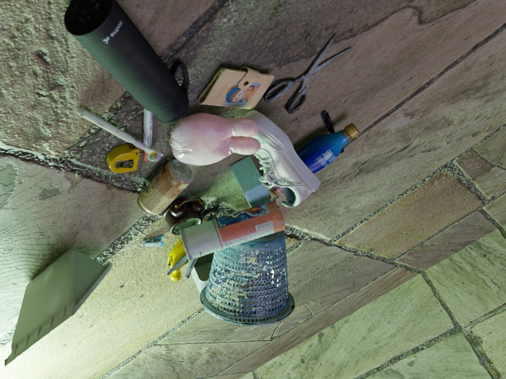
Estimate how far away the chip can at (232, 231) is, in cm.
113.4
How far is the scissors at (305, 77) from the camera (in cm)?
95.5
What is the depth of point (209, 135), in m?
0.913
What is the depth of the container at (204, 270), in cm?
144.1
